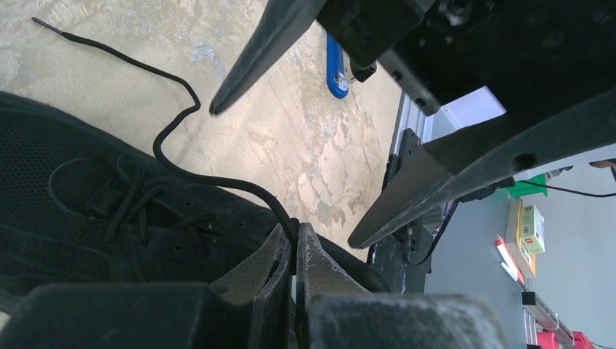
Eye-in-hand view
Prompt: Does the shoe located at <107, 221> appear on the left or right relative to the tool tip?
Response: Relative to my fingers, the shoe located at <107, 221> is on my left.

